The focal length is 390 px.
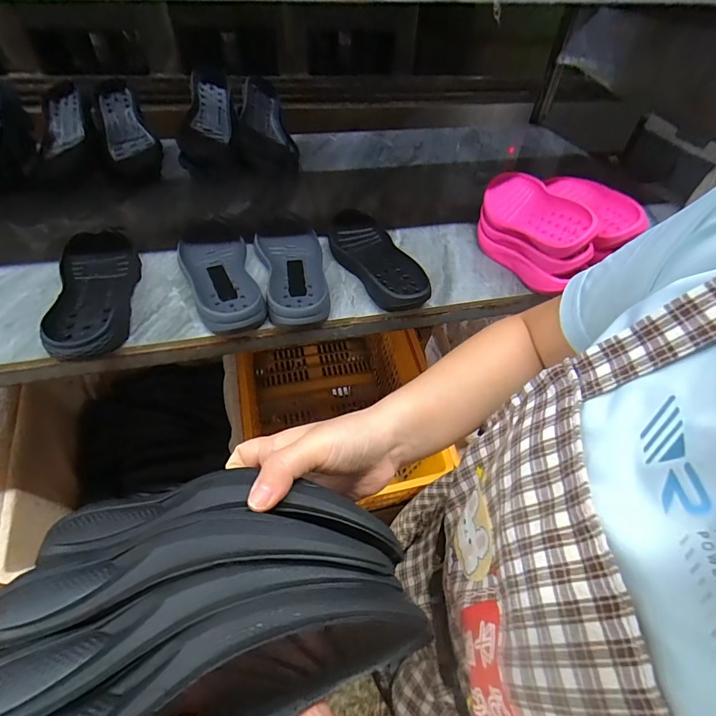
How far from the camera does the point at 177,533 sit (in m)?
0.22

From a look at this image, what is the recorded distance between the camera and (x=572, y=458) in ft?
0.65

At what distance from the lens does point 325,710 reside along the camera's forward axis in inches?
9.89

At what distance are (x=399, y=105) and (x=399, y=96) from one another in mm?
339

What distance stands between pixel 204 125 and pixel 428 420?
91.8 centimetres

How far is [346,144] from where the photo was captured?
1.06m

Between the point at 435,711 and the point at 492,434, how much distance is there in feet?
0.82

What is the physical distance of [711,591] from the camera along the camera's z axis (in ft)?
0.50

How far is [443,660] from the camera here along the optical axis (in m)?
0.32

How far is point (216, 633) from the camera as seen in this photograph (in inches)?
7.52

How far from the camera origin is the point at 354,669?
0.25 metres

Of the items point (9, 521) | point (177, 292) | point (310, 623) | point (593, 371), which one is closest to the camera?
point (310, 623)

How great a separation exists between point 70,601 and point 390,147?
1.13 meters

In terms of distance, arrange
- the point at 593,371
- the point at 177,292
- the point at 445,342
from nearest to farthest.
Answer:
the point at 593,371 → the point at 177,292 → the point at 445,342

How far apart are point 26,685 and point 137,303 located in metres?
0.48

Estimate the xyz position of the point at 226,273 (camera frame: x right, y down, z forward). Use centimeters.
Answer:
(-20.9, -13.4, 62.6)

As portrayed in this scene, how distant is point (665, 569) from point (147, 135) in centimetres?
106.9

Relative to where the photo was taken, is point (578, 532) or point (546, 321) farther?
point (546, 321)

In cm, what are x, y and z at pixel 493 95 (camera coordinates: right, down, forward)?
(76.0, -147.7, 221.1)

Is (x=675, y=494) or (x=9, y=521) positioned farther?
(x=9, y=521)

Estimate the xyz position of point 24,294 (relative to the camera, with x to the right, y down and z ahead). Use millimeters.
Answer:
(-506, -96, 597)

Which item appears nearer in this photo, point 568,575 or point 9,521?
point 568,575

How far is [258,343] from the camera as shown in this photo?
1.891 ft
